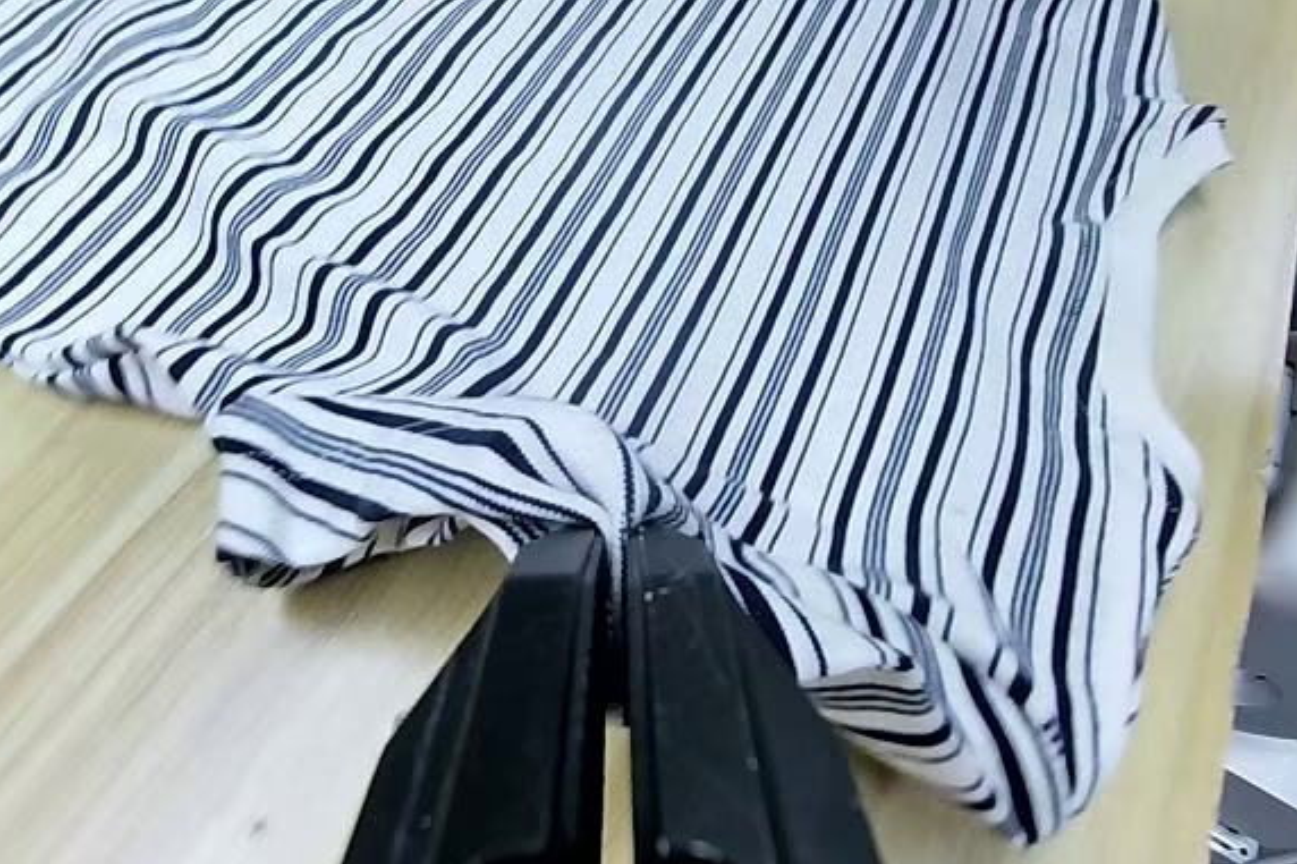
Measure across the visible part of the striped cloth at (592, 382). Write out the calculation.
Actual size ≈ 29.5 cm
Edges: (39, 382), (1150, 382)
Apparent size = 1150 - 39 = 1111 px
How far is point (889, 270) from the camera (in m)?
0.208
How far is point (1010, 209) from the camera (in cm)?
22.3
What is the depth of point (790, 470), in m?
0.176
